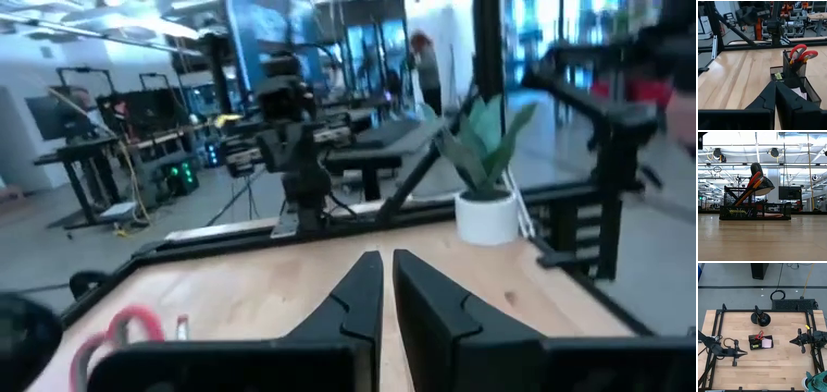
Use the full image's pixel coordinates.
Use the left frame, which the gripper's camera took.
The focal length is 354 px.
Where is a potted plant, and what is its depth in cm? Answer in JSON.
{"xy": [486, 207], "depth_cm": 54.1}
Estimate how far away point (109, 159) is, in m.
3.75
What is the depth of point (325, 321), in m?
0.06
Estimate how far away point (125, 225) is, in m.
3.65
